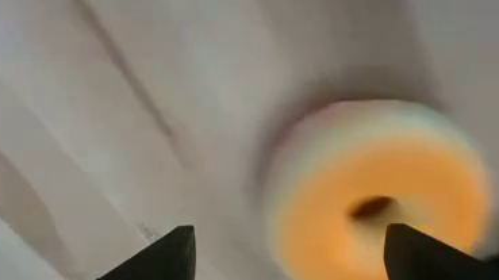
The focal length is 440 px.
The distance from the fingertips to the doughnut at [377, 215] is 5.8 cm.
